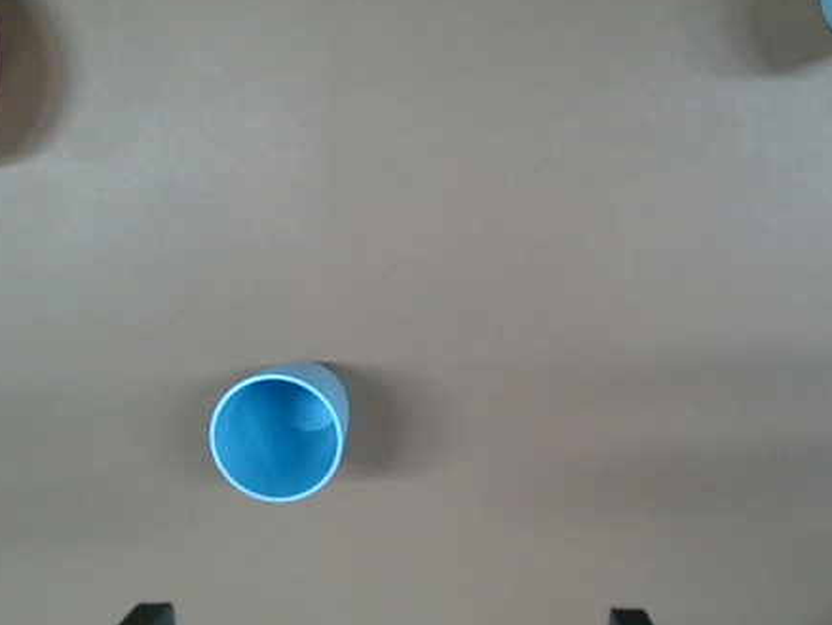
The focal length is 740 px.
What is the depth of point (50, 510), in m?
0.554
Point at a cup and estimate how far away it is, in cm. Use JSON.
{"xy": [280, 422], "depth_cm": 52.2}
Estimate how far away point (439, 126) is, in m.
0.503
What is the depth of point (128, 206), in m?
0.513
